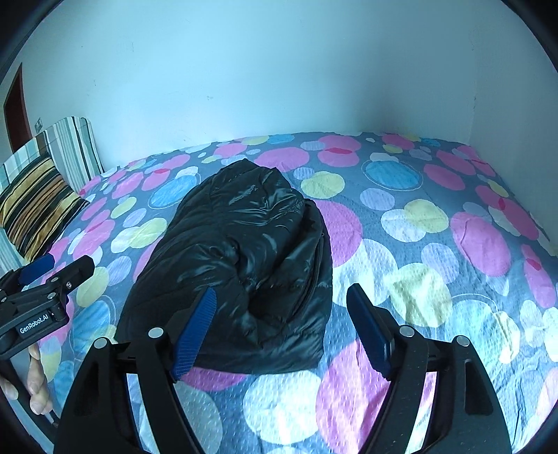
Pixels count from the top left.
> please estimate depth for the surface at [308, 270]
20.6 cm
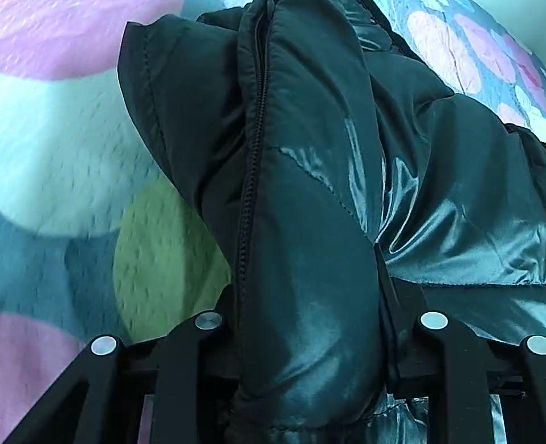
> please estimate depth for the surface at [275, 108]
9.9 cm
